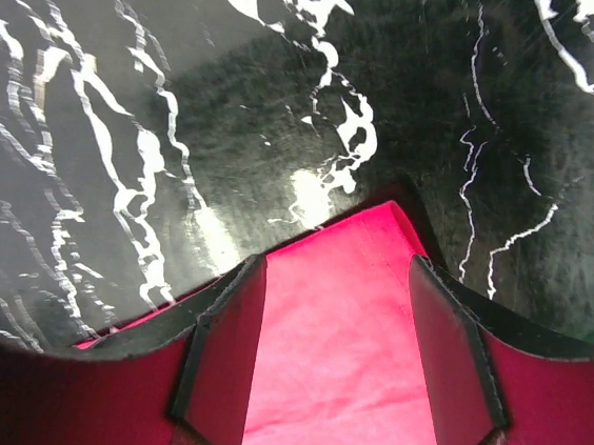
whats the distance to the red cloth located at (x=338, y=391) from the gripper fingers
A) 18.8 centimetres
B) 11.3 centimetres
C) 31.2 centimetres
B) 11.3 centimetres

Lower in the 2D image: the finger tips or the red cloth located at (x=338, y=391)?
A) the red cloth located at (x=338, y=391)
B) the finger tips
A) the red cloth located at (x=338, y=391)

